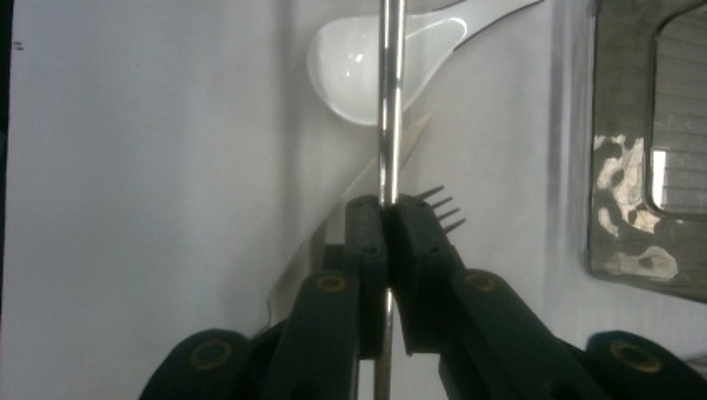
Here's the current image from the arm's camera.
[request] Which is the closer of the two, the surface at <170, 344> or the thin metal rod located at <386, 92>?
[reply] Going with the thin metal rod located at <386, 92>.
[request] So how far is the thin metal rod located at <386, 92> from the surface at <464, 240>?
[reply] Approximately 9.5 cm.
[request] Give the depth of the surface at <464, 240> relative to the camera.
[reply] Roughly 16.7 cm.
